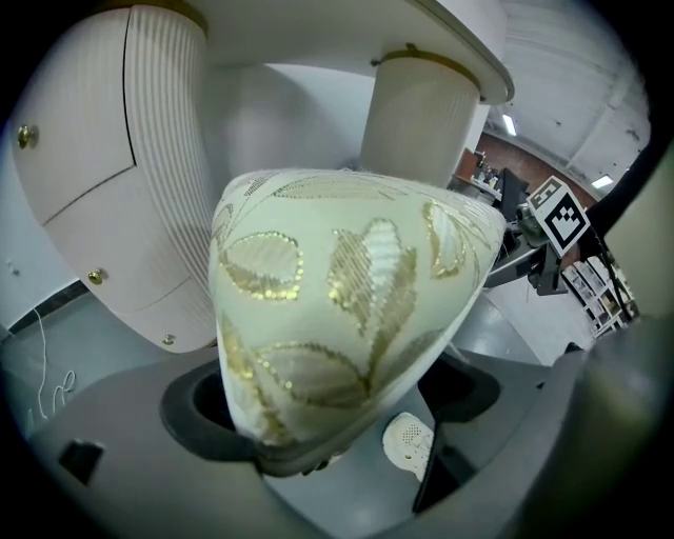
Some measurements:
how far apart the surface at (209,383) and the surface at (209,379)
Tell me briefly.
They're about 0.4 centimetres apart.
What's the distance to the surface at (209,383) from the camera position? Tell me briefly.
Approximately 6.0 centimetres.
Let me know the depth of the surface at (209,379). Tell me briefly.
5.9 centimetres.
